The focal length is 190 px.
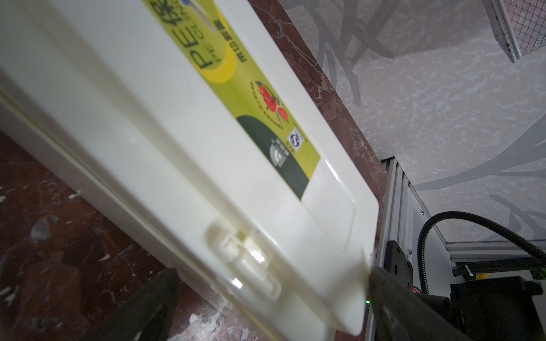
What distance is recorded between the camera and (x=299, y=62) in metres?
0.32

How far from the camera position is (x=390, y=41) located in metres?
0.35

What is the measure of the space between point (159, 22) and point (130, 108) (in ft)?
0.10

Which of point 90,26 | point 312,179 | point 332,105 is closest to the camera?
point 90,26

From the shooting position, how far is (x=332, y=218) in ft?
0.34

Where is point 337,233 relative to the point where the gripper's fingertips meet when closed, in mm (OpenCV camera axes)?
(34, -19, 6)

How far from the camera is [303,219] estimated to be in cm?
8.9

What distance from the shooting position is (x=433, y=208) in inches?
19.31

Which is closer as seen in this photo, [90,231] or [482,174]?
[90,231]

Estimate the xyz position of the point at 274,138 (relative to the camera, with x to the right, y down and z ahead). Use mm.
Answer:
(1, -14, 90)

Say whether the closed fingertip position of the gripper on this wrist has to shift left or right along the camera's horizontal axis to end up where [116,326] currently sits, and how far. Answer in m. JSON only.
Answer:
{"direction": "left", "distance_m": 0.051}

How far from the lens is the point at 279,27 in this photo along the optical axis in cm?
31.4

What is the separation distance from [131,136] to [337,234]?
0.10m

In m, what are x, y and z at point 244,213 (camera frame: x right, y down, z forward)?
(-0.010, 0.016, 0.073)

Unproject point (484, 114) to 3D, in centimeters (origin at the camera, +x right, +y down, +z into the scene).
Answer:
(38.5, -9.3, 34.6)

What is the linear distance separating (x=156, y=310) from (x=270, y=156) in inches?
3.05

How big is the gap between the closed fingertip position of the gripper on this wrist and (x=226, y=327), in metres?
0.08

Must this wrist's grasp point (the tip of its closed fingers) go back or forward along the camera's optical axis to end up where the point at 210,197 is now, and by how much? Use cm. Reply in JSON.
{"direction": "back", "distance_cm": 2.2}

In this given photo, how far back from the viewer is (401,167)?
47.4 cm

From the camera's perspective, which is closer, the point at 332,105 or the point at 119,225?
the point at 119,225

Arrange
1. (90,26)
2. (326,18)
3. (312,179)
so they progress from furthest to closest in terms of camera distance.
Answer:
(326,18), (312,179), (90,26)

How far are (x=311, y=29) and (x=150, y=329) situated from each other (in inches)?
19.28

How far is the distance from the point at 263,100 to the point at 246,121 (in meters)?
0.02

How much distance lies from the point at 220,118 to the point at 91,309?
12.1cm

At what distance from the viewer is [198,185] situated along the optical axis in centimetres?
7.2

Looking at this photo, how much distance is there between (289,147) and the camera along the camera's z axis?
0.10m
